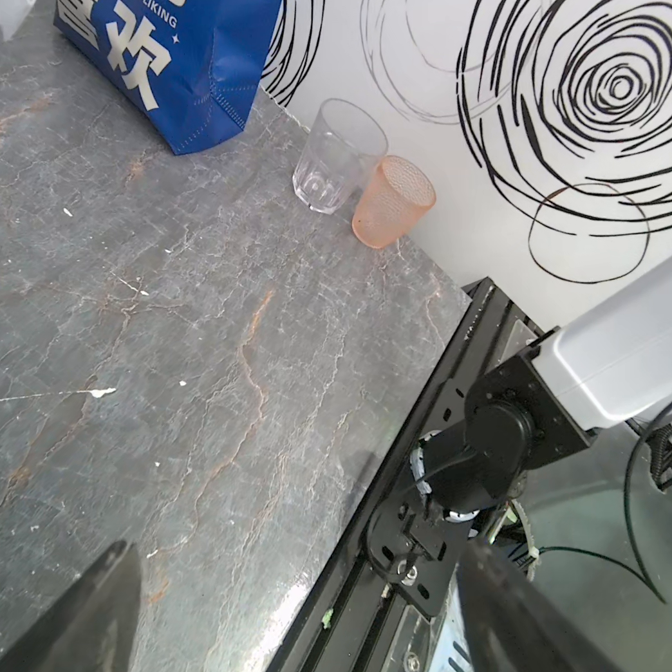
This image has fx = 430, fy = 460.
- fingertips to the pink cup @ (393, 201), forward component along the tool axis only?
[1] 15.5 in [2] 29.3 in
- 1
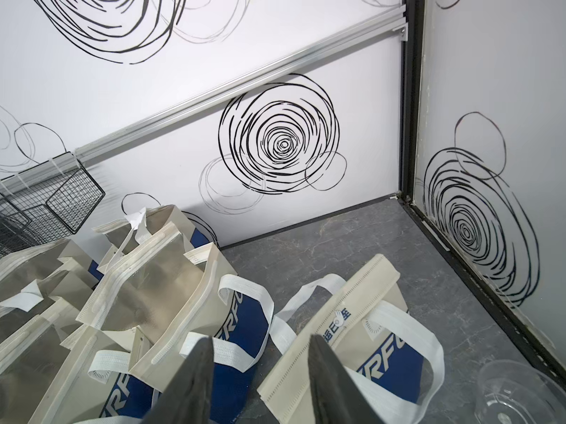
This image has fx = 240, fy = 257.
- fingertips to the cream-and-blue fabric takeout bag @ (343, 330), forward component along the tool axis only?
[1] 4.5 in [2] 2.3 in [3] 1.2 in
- 1
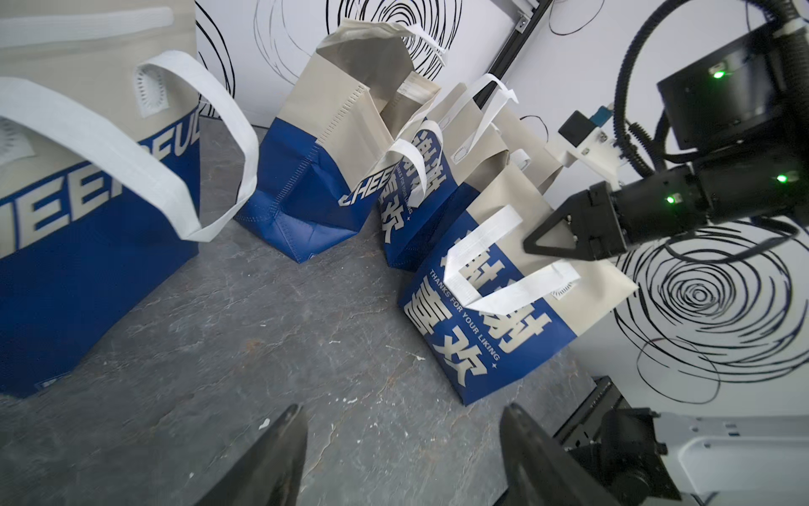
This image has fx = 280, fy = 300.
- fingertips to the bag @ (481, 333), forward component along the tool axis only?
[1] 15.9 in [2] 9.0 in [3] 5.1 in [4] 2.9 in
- 2
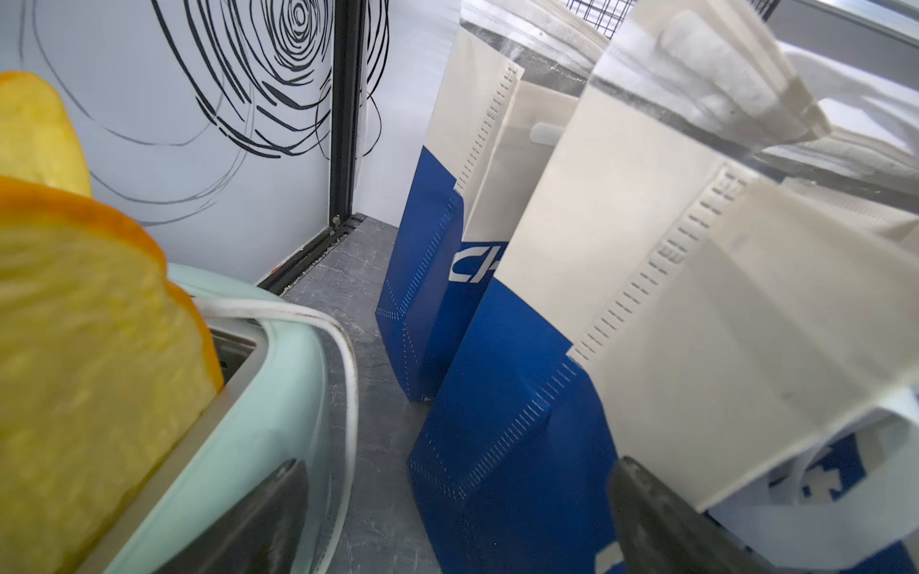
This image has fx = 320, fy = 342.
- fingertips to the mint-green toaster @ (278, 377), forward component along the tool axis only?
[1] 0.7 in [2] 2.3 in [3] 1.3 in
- 3
